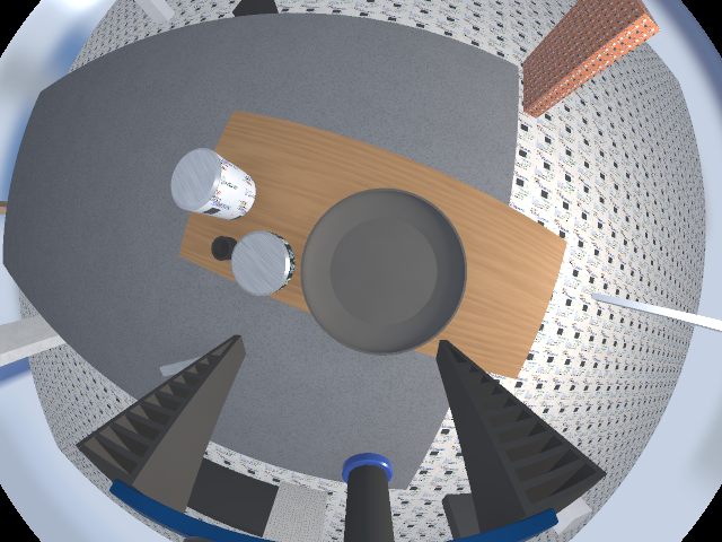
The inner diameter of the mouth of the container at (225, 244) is 2.7cm.
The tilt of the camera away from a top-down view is 4°.
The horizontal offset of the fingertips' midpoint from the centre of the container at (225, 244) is 19.1cm.
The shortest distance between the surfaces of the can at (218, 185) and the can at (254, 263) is 3.4cm.
